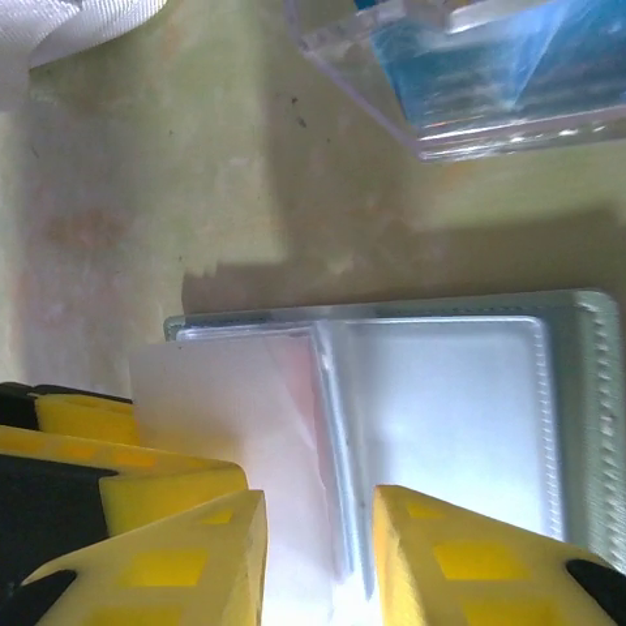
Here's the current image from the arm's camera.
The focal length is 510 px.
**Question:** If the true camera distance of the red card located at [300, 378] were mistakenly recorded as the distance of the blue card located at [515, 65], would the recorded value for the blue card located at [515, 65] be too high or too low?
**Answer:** too high

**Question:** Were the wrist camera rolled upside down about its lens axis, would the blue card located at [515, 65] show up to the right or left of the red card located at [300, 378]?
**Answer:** left

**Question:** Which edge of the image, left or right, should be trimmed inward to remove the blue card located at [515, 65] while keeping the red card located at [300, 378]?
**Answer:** right

